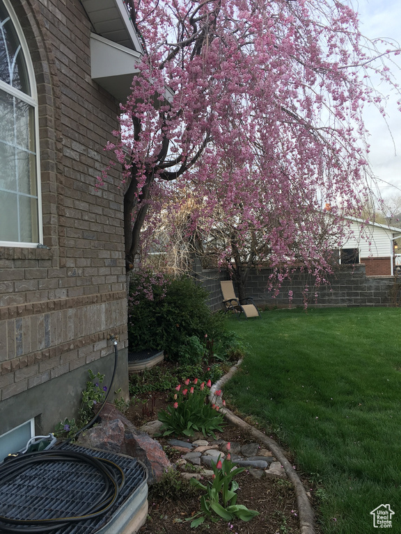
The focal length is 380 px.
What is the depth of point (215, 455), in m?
3.146
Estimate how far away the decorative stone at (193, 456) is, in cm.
309.4
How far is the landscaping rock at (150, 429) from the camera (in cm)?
356.3
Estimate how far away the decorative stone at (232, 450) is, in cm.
326.6
